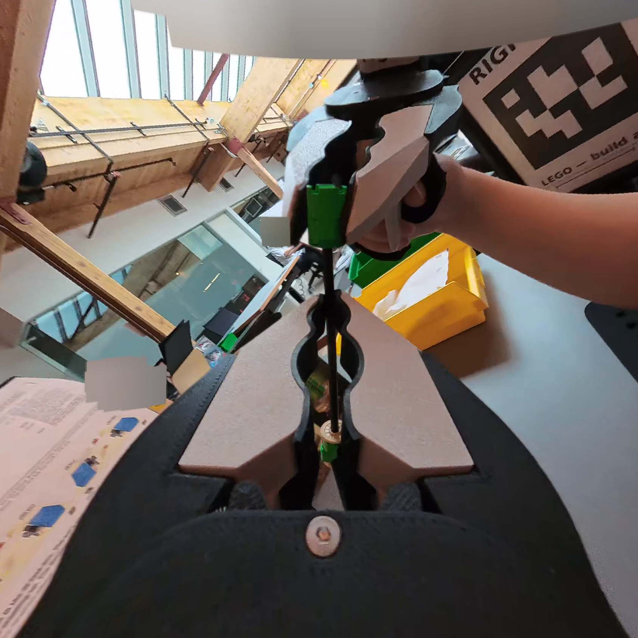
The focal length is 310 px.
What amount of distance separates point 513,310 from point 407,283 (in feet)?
0.73

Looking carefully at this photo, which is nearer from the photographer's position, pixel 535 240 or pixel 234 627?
pixel 234 627

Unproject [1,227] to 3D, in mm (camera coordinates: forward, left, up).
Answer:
(2785, 2720, 784)

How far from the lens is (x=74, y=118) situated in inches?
151.83

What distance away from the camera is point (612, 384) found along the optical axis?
293mm

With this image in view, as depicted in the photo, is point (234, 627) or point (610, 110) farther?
point (610, 110)

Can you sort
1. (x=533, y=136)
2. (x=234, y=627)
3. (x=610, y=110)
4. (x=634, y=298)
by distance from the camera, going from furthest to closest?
(x=533, y=136) → (x=610, y=110) → (x=634, y=298) → (x=234, y=627)

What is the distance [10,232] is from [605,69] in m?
3.90

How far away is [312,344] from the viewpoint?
10.5 cm

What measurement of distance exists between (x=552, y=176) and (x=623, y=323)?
12.49 inches

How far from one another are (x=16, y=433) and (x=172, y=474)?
0.56m

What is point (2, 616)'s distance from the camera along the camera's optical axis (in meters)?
0.32

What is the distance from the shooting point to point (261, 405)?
0.260 ft

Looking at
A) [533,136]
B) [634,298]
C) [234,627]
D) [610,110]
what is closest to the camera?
[234,627]

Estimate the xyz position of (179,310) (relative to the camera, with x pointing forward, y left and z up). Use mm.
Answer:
(5081, 2234, 124)

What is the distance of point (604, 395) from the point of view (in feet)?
0.96

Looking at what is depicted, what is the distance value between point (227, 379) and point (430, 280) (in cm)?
54.1

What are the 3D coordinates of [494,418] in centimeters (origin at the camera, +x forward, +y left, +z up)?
(7.2, -4.3, -2.4)

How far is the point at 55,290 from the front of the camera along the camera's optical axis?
3.92 metres

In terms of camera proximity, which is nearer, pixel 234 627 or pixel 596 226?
pixel 234 627

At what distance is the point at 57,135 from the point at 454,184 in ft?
15.39

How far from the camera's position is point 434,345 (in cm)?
55.9

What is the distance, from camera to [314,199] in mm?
115
